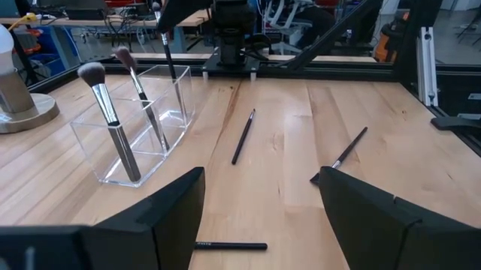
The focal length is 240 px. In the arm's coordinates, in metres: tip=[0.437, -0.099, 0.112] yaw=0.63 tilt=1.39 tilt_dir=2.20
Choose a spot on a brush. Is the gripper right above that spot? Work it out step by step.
Brush: pixel (122, 53)
Where the gripper would land: below the image
Gap right in the image ≈ -0.160 m
Gap up in the image ≈ 0.228 m
Image right, in the arm's axes = (cos(yaw), sin(yaw)) = (cos(0.63), sin(0.63)) = (0.808, 0.589)
Image up, in the arm's axes = (-sin(yaw), cos(yaw)) = (-0.589, 0.808)
Move = gap right × image right + gap up × image up = -0.160 × (0.808, 0.589) + 0.228 × (-0.589, 0.808) = (-0.264, 0.090) m
Goal = tip + move = (0.437, -0.099) + (-0.264, 0.090) = (0.173, -0.009) m
Distance to move = √((-0.264)² + 0.090²) = 0.279 m
Lined up (within 0.02 m)? 0.279 ≥ 0.02, so no
